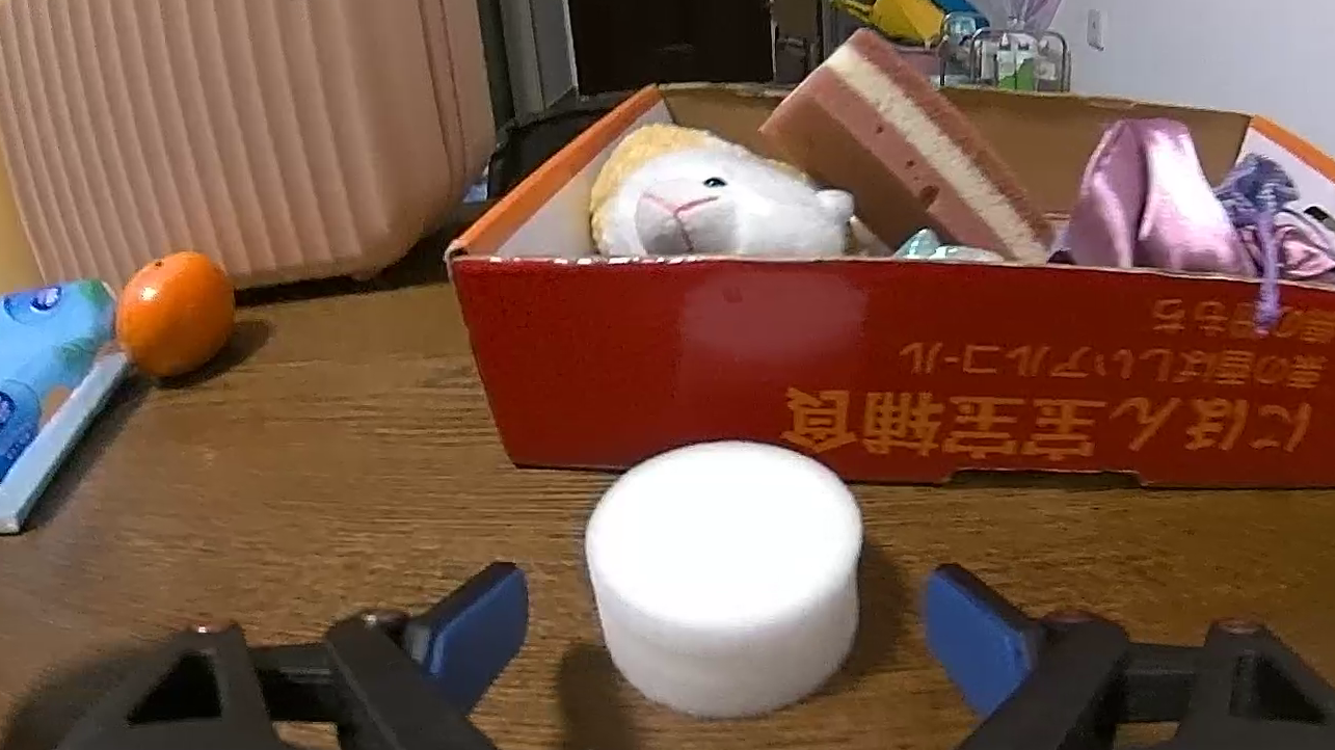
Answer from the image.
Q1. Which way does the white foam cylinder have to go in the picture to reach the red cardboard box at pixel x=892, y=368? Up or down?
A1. up

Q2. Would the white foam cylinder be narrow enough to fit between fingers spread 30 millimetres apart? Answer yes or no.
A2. No

